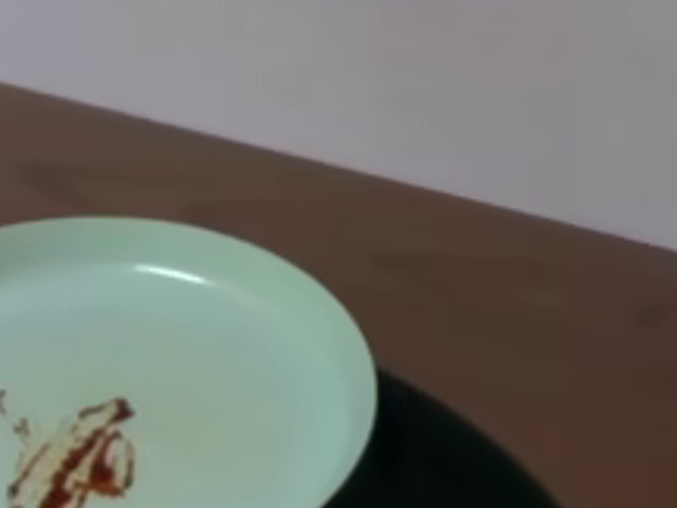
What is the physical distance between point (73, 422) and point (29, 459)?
0.021 m

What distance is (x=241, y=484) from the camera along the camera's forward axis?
35.6 cm

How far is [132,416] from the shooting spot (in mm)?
382

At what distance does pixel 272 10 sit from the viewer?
596mm

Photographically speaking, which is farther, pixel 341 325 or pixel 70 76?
pixel 70 76

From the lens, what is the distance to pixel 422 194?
62.3 centimetres

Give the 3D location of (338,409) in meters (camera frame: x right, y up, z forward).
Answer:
(0.001, -0.057, 0.378)

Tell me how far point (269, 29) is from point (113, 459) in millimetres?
309

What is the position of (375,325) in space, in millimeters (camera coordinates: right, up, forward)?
(19, -34, 484)

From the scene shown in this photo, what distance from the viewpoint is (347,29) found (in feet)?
1.926

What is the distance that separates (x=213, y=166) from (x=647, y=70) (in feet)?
0.830

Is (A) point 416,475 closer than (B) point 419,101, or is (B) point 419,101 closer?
(A) point 416,475

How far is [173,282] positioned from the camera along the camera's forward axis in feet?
1.403

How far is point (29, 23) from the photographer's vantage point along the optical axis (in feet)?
2.117

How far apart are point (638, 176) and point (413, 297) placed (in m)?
0.159

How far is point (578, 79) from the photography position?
1.832ft

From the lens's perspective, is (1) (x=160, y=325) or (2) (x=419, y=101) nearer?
(1) (x=160, y=325)

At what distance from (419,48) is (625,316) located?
7.38 inches

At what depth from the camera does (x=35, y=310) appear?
1.357 ft

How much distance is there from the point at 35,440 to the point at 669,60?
0.369m

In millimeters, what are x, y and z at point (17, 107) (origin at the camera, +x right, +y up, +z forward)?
(-182, 83, 663)
